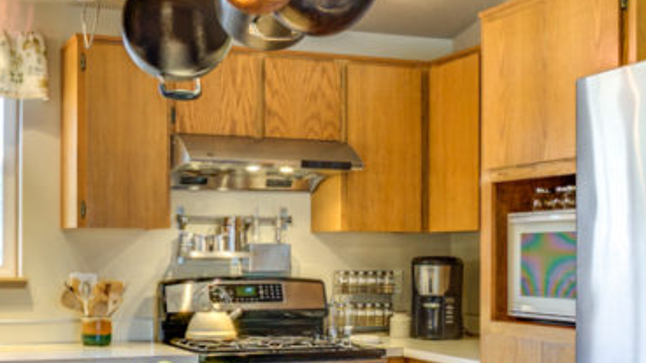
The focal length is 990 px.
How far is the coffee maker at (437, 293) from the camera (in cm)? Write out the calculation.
Opposite edges: (437, 255), (437, 340)
True span ≈ 39.2 cm
Span in the image = 340 - 255 = 85 px
Distance from the camera = focal length × true span / span in the image = 990 × 39.2 / 85 = 456.6 cm
